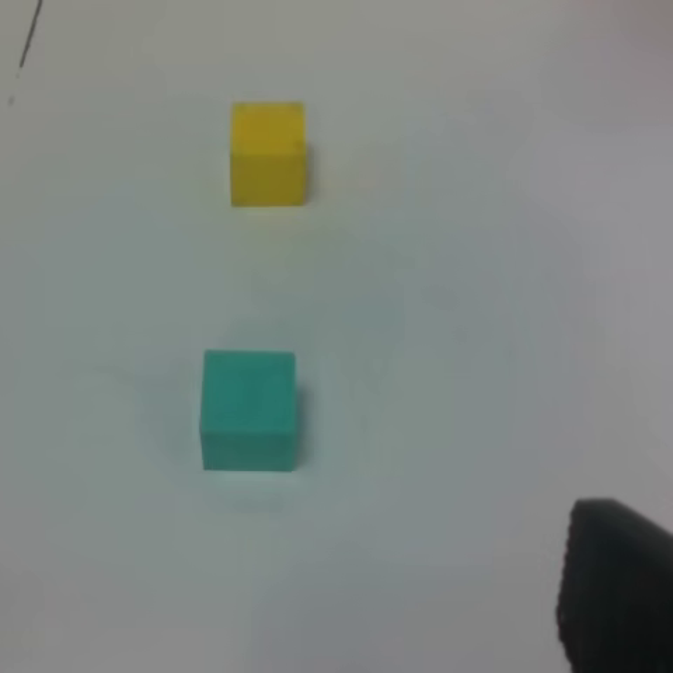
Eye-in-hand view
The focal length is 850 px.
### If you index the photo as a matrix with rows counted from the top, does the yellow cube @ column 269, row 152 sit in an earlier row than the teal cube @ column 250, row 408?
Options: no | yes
yes

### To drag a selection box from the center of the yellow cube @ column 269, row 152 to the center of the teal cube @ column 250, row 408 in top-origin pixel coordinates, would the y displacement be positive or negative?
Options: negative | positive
positive

